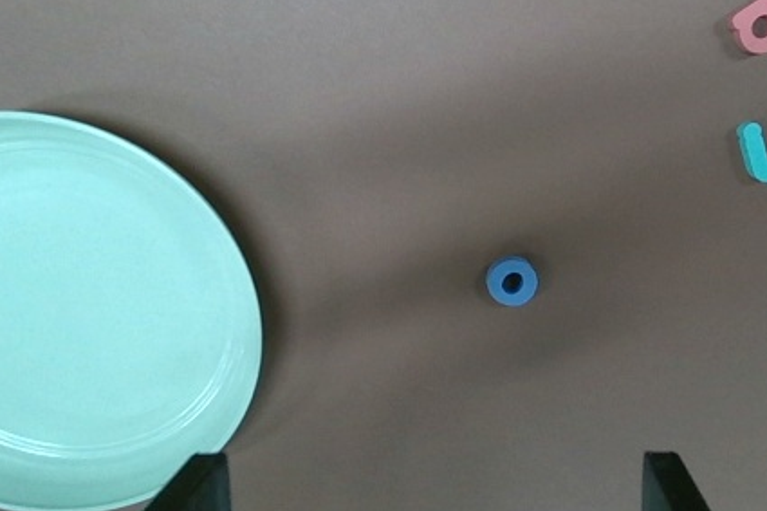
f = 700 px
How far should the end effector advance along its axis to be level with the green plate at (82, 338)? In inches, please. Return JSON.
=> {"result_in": 6.7}
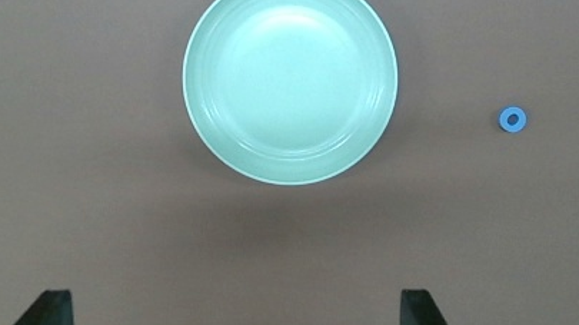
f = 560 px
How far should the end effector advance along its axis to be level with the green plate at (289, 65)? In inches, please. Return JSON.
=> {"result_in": 14.5}
